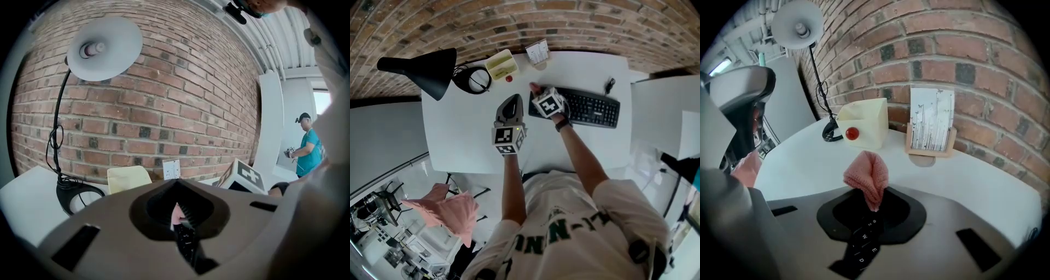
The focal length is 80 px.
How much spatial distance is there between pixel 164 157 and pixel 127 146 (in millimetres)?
152

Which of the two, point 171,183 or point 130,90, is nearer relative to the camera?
point 171,183

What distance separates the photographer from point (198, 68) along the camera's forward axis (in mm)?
337

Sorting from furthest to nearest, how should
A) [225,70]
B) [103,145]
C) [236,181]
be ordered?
[225,70] → [103,145] → [236,181]

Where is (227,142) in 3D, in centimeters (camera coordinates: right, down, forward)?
(35.7, 1.8, 51.0)

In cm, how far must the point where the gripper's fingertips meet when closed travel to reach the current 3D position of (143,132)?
23.9

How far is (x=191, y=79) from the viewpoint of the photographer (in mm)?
335

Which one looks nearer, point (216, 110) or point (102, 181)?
point (102, 181)

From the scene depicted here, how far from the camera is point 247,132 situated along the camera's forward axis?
2.094 feet

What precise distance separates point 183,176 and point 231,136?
43.5cm

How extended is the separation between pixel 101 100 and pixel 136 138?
0.186 metres

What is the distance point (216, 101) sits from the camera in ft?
1.363

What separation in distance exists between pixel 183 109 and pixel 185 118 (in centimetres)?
4.4

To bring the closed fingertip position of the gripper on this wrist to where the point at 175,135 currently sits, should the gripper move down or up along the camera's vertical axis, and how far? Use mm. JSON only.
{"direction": "up", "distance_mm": 72}

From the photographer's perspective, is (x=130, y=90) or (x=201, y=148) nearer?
(x=130, y=90)

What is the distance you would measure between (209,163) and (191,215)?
44.2cm

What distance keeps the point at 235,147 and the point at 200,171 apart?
1.236 feet

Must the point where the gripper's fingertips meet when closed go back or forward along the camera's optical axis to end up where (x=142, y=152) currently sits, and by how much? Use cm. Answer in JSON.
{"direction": "forward", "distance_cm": 19.4}

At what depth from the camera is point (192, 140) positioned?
390mm

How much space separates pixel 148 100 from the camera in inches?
11.15

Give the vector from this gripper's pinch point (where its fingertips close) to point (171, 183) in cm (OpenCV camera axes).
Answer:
(-1.2, 0.0, -1.6)

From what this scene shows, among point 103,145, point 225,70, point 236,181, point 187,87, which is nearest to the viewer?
point 236,181

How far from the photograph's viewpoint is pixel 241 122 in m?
0.562

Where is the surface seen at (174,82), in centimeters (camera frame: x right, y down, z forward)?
(-0.1, -24.1, 30.8)

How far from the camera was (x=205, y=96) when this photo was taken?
380 millimetres

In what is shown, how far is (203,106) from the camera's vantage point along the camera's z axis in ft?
1.262

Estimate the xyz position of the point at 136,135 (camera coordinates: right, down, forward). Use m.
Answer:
(-0.142, -0.016, 0.288)
